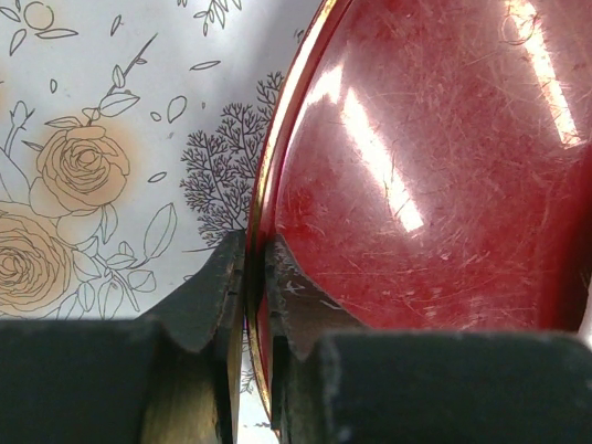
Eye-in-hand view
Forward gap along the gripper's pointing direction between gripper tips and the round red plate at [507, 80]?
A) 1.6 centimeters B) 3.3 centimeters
B)
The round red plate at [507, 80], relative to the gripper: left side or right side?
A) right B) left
A)
